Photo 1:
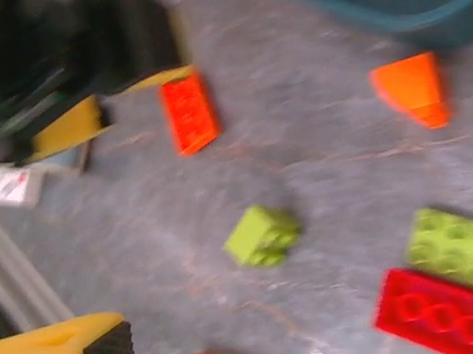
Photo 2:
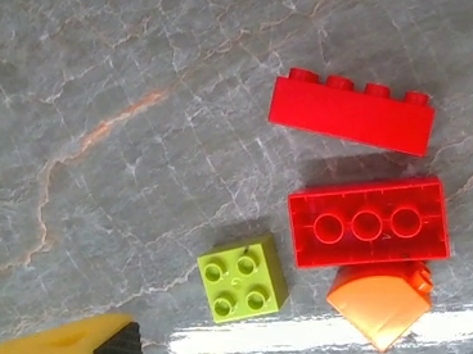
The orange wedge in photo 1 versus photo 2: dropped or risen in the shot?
Risen
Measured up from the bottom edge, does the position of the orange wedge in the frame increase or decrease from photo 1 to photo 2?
Decrease
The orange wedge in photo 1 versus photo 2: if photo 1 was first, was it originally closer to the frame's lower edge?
No
